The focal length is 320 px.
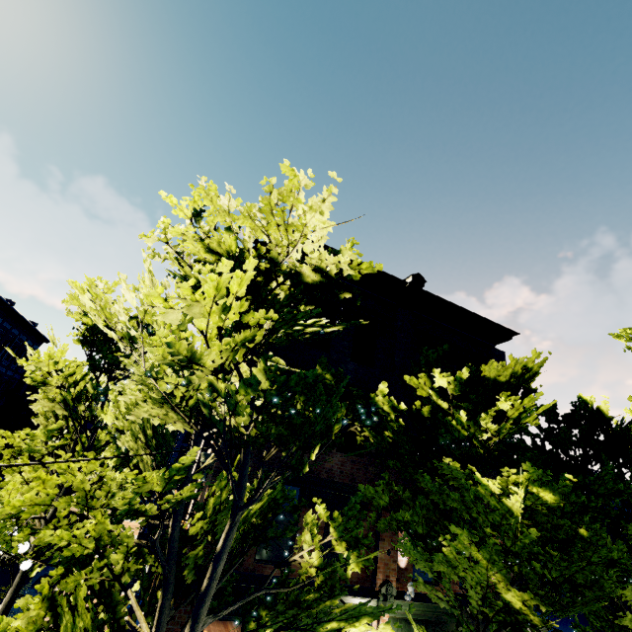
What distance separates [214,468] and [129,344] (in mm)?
5166

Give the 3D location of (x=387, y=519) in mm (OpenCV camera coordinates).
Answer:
(1643, 4681, 7254)

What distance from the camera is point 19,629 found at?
448 centimetres

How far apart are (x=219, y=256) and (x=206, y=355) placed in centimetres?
250

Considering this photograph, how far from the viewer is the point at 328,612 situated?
151 inches

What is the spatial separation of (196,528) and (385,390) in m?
4.19

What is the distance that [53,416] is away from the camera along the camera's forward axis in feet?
35.6

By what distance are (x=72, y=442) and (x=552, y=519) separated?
14.0 metres

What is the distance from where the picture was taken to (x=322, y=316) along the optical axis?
452 inches

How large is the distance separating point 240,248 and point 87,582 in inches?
201

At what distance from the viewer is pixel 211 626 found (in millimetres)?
13391

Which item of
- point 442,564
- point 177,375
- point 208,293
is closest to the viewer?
point 208,293

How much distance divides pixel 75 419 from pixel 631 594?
14523 millimetres

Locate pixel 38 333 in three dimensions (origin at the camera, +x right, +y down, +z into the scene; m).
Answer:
(-25.84, 1.61, 29.38)

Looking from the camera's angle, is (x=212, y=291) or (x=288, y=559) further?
(x=288, y=559)

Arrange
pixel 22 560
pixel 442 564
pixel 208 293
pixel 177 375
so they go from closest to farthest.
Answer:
pixel 208 293 → pixel 177 375 → pixel 442 564 → pixel 22 560

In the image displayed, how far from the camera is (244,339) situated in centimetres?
343

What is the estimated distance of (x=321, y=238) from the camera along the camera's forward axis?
447cm

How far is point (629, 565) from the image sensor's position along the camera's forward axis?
6.01 m

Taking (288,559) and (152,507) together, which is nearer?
(152,507)

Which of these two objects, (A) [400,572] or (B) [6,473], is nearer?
(A) [400,572]

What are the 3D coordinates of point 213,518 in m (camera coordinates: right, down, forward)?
(-1.62, 3.22, 5.02)

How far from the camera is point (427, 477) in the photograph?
22.7ft
